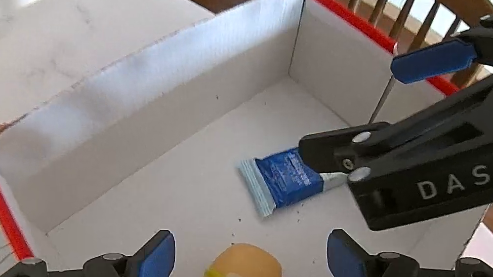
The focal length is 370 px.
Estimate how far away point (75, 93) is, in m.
0.197
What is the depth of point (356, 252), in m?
0.111
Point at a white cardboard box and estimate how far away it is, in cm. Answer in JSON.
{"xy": [138, 151], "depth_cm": 27.3}
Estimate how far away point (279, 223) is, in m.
0.280
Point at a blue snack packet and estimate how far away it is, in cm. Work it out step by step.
Position in the image: (278, 179)
Endpoints: (283, 151), (303, 199)
Span in the image = sqrt((303 - 283)^2 + (199 - 151)^2) = 52 px
Actual span: about 4.2 cm
Distance from the camera = focal length * actual span / span in the image = 370 * 4.2 / 52 = 29.9 cm
